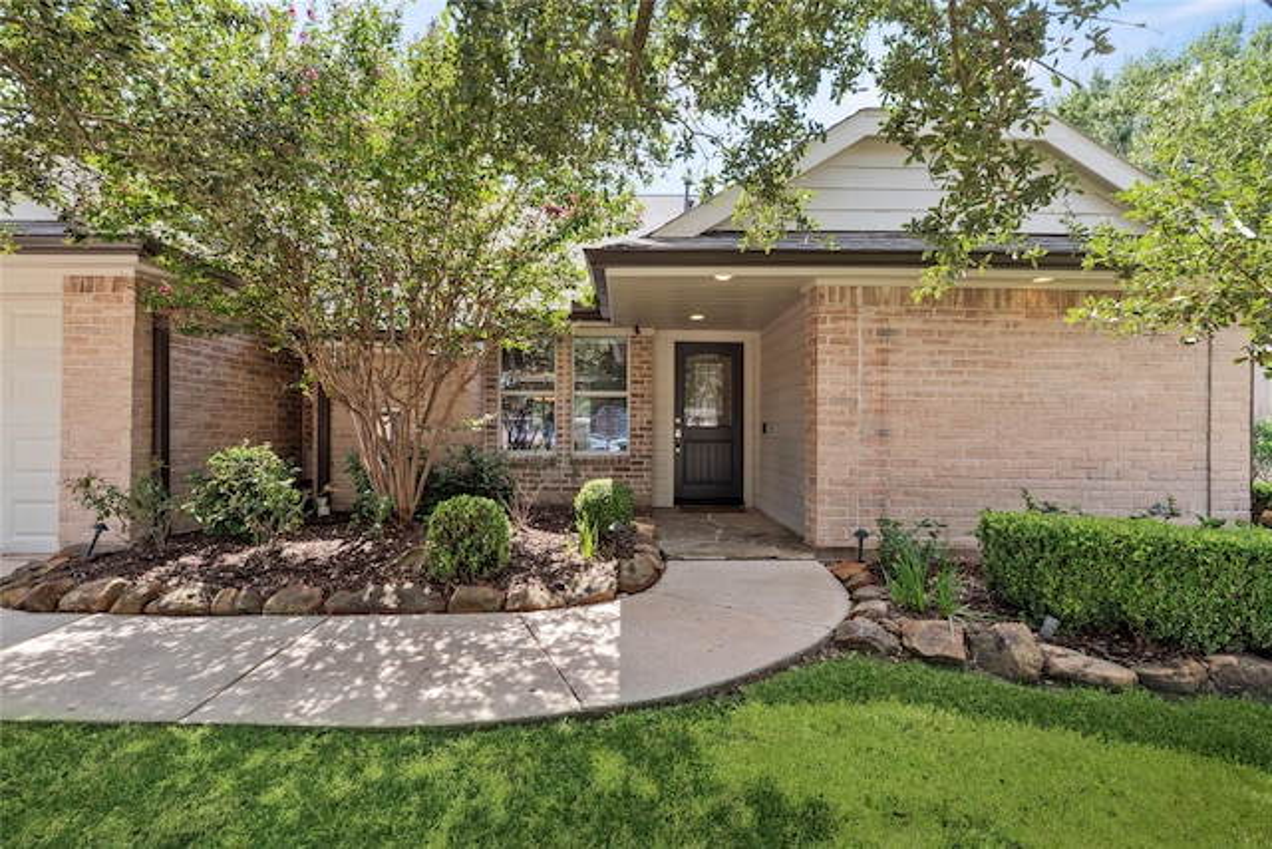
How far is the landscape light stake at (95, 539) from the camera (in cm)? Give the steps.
Endpoints: (104, 522), (85, 556)
Real span ≈ 37.9 cm
Span in pixels = √((104 - 85)² + (556 - 522)²) = 39 px
Focal length ≈ 580 px
Depth = focal length · real span / span in pixels = 580 · 37.9 / 39 = 563.6 cm
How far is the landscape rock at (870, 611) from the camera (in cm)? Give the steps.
Endpoints: (852, 608), (889, 613)
Real span ≈ 27.9 cm
Span in pixels = √((889 - 852)² + (613 - 608)²) = 37 px
Depth = focal length · real span / span in pixels = 580 · 27.9 / 37 = 437.4 cm
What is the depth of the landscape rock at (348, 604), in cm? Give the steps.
Endpoints: (323, 607), (368, 607)
Real span ≈ 35.0 cm
Span in pixels = 368 - 323 = 45 px
Depth = focal length · real span / span in pixels = 580 · 35.0 / 45 = 451.1 cm
